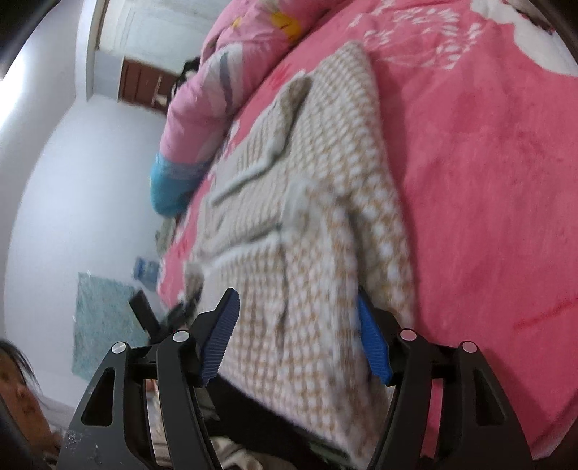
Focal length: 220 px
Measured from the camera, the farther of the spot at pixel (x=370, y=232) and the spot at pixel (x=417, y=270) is the spot at pixel (x=370, y=232).
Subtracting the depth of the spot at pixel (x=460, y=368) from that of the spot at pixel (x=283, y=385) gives 11.5 centimeters.
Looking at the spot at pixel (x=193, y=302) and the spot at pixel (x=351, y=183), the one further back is the spot at pixel (x=193, y=302).
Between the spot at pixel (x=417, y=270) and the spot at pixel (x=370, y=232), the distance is 4.0 centimeters.
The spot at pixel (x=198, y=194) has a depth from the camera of 84.9 centimeters.
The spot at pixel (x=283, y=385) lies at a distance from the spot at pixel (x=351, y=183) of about 17.8 centimeters.
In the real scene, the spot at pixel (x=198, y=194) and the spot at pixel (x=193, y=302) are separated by 59.0 centimeters, point to point.
